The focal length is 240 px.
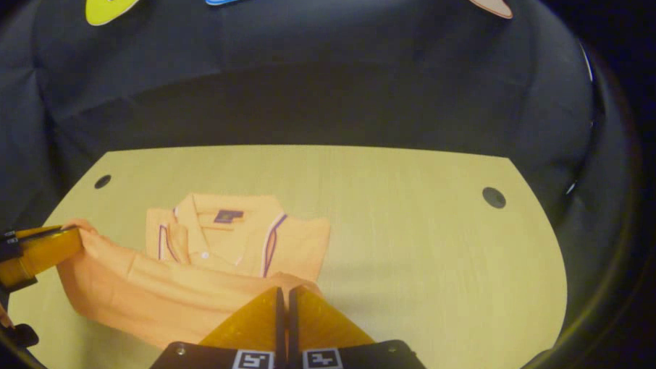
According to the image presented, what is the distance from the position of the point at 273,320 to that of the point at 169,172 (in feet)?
1.481

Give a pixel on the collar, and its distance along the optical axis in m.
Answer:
[226,230], 0.294 m

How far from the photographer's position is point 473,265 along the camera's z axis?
25.8cm

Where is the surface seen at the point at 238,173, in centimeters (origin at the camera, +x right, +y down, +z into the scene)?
(-16.6, -2.4, 40.9)

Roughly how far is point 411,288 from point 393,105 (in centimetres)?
35.4

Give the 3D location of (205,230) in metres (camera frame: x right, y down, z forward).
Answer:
(-0.173, 0.075, 0.292)

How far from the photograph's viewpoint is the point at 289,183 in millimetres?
389

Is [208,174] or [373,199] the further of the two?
[208,174]

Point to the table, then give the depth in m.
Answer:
[435,248], 0.286 m

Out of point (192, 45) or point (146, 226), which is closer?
point (146, 226)

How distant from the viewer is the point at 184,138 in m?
0.468

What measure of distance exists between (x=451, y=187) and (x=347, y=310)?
0.300 m

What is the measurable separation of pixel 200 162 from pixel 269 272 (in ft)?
1.080

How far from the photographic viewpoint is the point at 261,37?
32.1cm

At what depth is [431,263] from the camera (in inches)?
10.52

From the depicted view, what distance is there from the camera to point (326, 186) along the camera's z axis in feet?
1.259

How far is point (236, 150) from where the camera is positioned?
47.1 cm

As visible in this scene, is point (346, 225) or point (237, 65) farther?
point (237, 65)

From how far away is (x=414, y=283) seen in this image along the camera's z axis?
24.6cm
